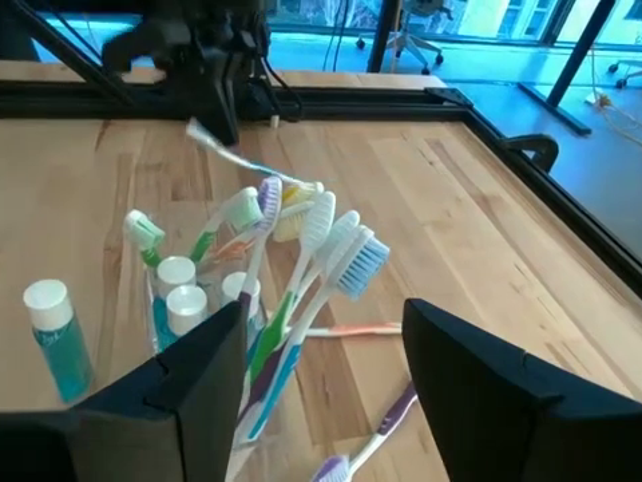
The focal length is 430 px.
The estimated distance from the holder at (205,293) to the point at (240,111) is 398 mm.
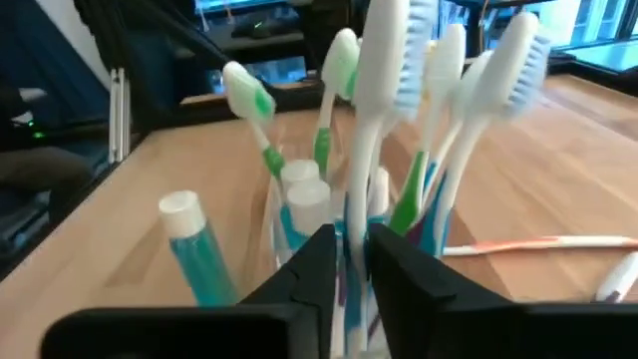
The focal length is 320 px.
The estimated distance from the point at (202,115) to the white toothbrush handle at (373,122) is 530 mm.
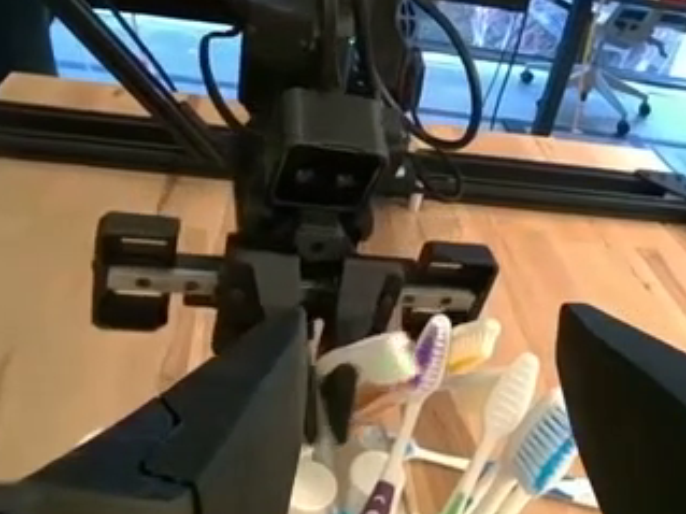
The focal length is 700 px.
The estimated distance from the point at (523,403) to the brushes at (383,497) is 66 mm.
